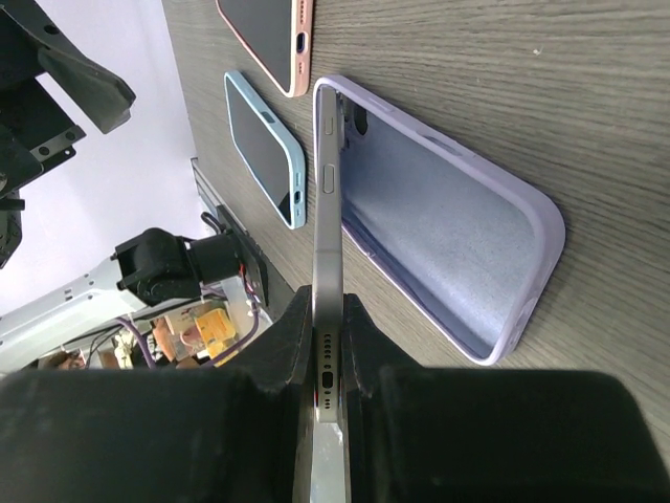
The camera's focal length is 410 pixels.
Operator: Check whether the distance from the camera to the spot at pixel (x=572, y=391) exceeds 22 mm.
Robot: Yes.
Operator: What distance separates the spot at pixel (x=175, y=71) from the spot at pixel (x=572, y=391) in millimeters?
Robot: 793
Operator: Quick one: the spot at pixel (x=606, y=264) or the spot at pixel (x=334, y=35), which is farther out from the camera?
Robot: spot at pixel (x=334, y=35)
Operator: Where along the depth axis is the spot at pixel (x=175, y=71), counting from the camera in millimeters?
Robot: 696
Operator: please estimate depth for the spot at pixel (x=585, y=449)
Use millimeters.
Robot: 30
